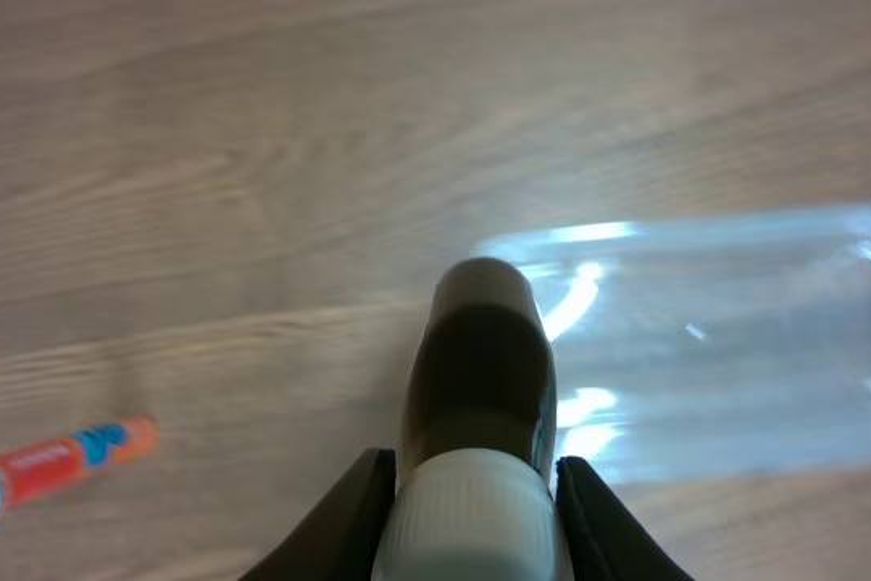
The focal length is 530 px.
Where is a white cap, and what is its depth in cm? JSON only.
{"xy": [471, 530], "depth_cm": 6.8}
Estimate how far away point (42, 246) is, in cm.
37.6
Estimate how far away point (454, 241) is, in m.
0.376
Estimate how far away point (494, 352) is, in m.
0.105
